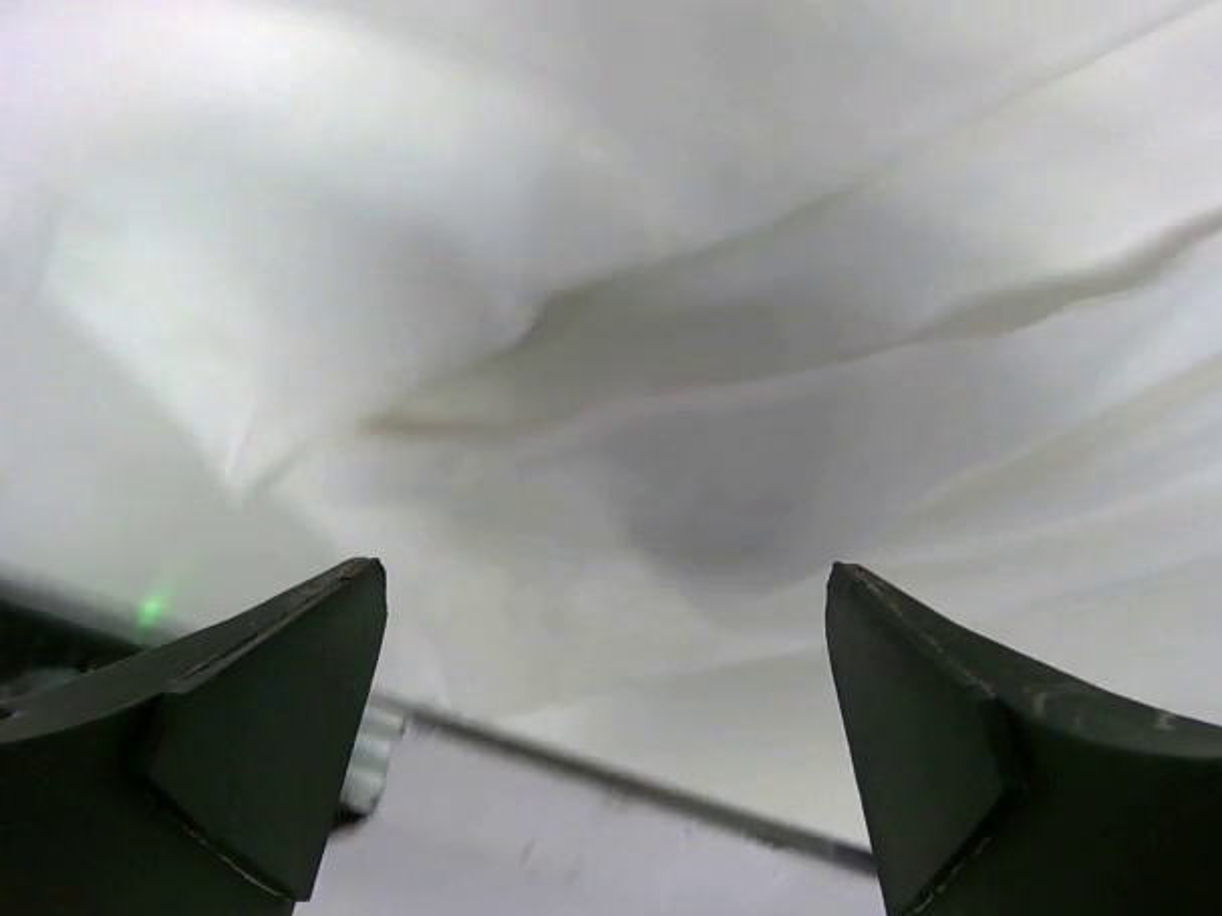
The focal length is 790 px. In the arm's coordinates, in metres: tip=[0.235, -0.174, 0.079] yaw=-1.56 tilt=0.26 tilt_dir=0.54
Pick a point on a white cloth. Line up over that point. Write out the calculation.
White cloth: pixel (615, 317)
Where the gripper would land: (646, 393)
Error right in the picture ~ -0.009 m
Error up in the picture ~ 0.021 m
Picture right, in the arm's axes = (cos(yaw), sin(yaw)) = (cos(-1.56), sin(-1.56)) = (0.011, -1.000)
Picture up, in the arm's axes = (-sin(yaw), cos(yaw)) = (1.000, 0.011)
Move = error right * picture right + error up * picture up = -0.009 * (0.011, -1.000) + 0.021 * (1.000, 0.011) = (0.021, 0.009) m
New position = tip + move = (0.235, -0.174) + (0.021, 0.009) = (0.256, -0.165) m
Length of the move = sqrt(0.021**2 + 0.009**2) = 0.023 m
Lined up before moving (within 0.02 m)? 0.023 >= 0.02, so no
